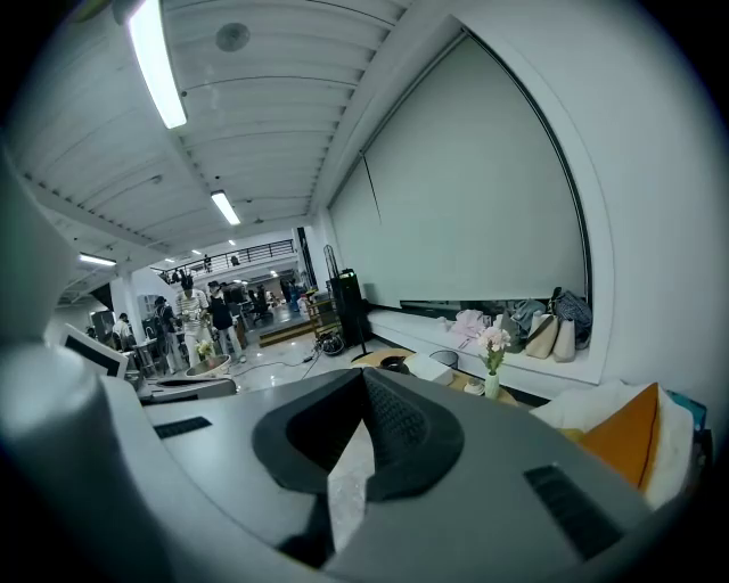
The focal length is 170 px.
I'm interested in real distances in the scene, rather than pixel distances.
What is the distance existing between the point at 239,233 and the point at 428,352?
4116 mm

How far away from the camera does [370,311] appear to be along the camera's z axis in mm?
2656

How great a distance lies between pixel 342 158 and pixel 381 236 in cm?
106.4

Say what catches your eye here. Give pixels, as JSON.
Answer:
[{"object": "teapot", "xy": [394, 362]}]

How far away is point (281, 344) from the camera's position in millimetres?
2915

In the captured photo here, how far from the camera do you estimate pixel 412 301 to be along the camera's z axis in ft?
6.059

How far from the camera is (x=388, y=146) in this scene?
1340 mm

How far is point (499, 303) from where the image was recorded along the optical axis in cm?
102.8

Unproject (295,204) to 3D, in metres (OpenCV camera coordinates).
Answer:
(-1.424, -1.757, 3.085)

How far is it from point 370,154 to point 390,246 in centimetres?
106.3

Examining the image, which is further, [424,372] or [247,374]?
[247,374]

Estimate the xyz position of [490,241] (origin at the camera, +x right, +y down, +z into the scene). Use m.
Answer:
(0.761, -0.311, 0.910)

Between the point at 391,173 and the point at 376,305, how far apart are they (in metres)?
1.806

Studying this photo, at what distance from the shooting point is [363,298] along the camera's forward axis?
278.9 cm

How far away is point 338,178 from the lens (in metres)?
2.149

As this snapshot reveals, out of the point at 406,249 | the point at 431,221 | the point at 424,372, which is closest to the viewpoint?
the point at 424,372

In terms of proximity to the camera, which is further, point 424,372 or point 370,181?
point 370,181

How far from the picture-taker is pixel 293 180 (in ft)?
7.601
